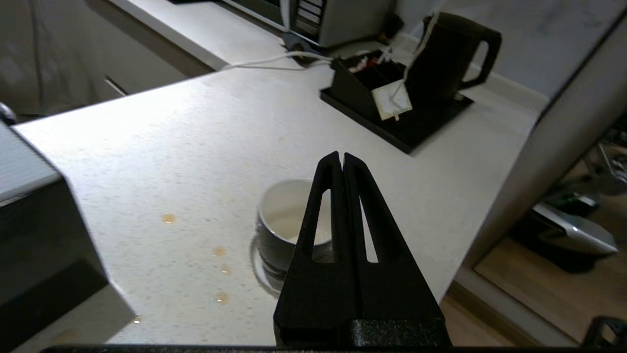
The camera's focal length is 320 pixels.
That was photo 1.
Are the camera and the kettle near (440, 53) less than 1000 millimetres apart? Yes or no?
yes
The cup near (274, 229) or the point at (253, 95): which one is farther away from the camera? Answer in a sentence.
The point at (253, 95) sits farther back.
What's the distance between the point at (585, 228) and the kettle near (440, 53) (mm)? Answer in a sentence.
The distance is about 1452 millimetres.
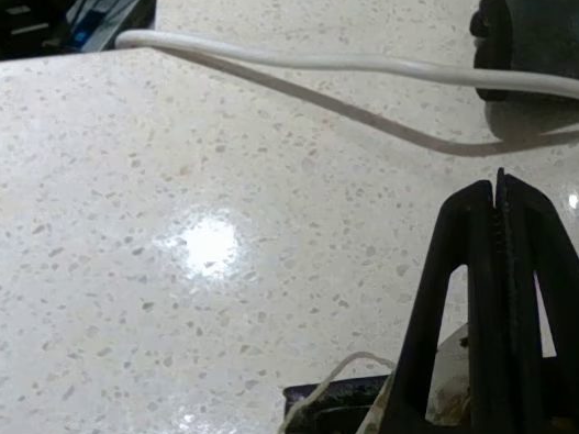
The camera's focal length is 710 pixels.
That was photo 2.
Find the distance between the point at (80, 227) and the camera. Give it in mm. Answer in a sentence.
That's 305 millimetres.
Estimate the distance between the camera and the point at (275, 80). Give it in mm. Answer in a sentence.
It's 338 millimetres away.
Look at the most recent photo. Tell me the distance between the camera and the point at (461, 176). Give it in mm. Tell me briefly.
Maybe 288 millimetres.
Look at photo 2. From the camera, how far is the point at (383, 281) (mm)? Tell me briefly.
Looks like 265 millimetres.
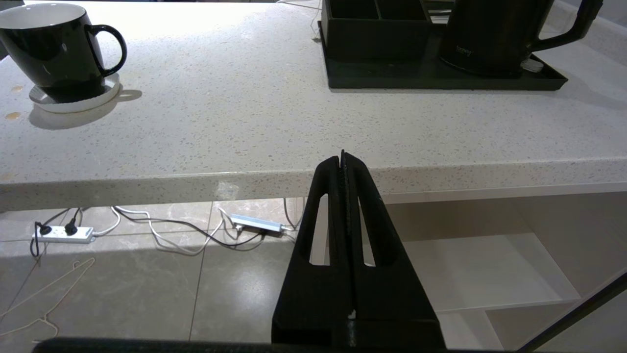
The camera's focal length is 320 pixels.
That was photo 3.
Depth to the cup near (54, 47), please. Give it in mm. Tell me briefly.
342 millimetres, roughly.
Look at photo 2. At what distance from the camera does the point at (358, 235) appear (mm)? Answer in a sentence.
The depth is 278 millimetres.
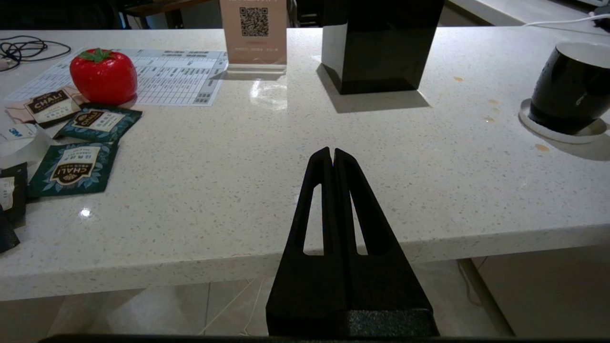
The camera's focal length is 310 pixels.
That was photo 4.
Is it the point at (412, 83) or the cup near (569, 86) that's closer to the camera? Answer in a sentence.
It's the cup near (569, 86).
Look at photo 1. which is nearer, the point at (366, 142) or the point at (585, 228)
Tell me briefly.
the point at (366, 142)
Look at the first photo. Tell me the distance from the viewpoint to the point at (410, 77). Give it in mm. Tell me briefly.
Roughly 745 millimetres.
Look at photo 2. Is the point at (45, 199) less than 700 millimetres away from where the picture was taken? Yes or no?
yes
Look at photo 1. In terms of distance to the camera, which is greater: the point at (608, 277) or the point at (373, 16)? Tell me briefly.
The point at (608, 277).
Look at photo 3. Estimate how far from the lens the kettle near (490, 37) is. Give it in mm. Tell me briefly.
444 millimetres.
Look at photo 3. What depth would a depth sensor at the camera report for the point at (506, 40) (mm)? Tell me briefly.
Depth: 444 millimetres.
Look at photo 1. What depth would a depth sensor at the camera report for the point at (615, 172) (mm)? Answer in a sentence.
I'd estimate 1461 millimetres.
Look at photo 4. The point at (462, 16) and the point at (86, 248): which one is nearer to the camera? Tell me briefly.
Should be the point at (86, 248).
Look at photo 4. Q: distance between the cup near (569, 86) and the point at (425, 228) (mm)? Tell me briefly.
Just about 276 millimetres.
